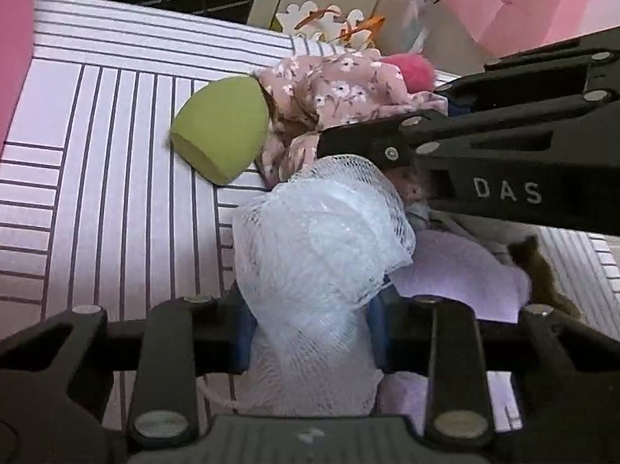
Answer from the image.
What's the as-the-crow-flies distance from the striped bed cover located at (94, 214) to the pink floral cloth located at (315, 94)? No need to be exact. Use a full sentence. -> The straight-line distance between the striped bed cover located at (94, 214) and the pink floral cloth located at (315, 94) is 10cm.
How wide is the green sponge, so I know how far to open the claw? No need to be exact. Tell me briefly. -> The breadth of the green sponge is about 5cm.
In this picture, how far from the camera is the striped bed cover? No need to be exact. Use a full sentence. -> The camera sees the striped bed cover at a depth of 19cm.
